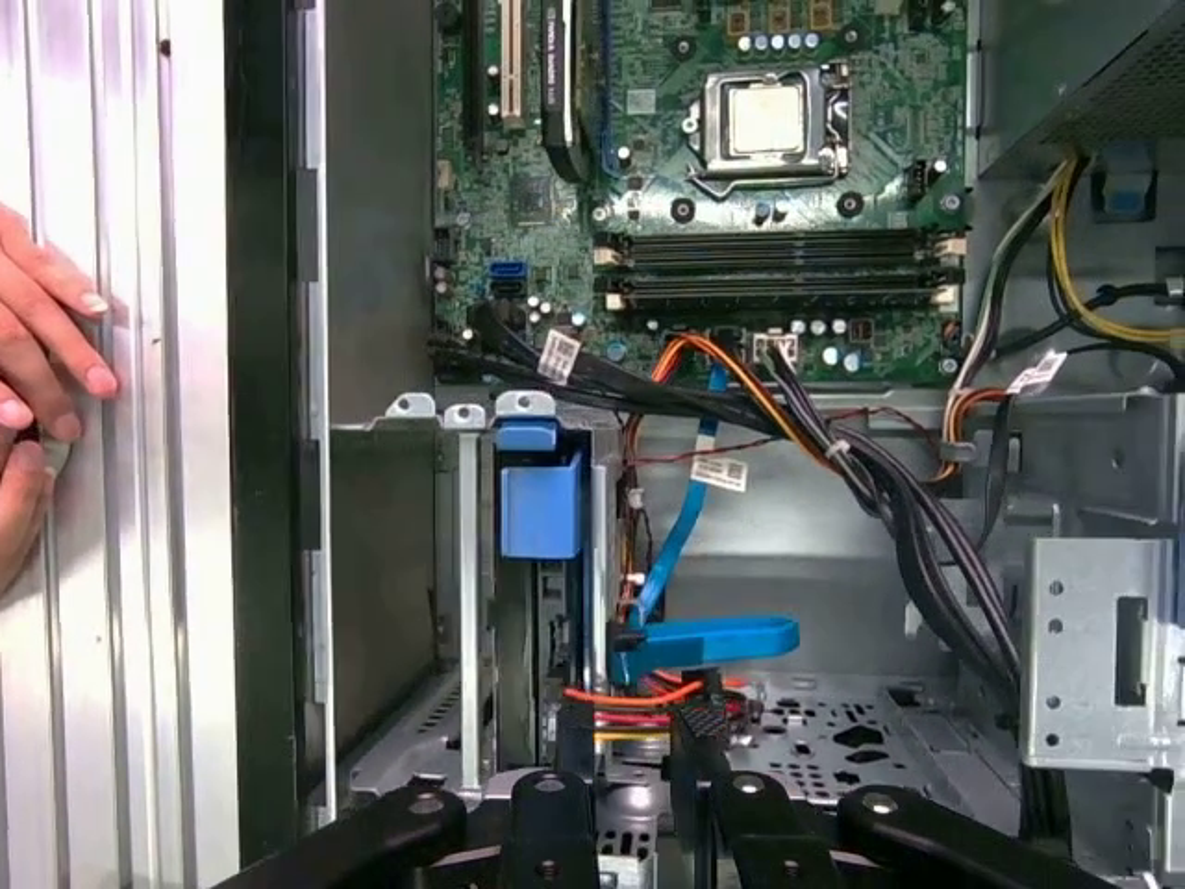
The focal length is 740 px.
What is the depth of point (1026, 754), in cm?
19.4
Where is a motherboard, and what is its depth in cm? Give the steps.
Location: (734, 171)
Edge pixels: (436, 192), (967, 192)
Span in pixels = 967 - 436 = 531 px
Actual span ~ 24.6 cm
Distance = focal length * actual span / span in pixels = 740 * 24.6 / 531 = 34.3 cm
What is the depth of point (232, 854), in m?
0.41
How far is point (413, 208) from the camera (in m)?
0.33
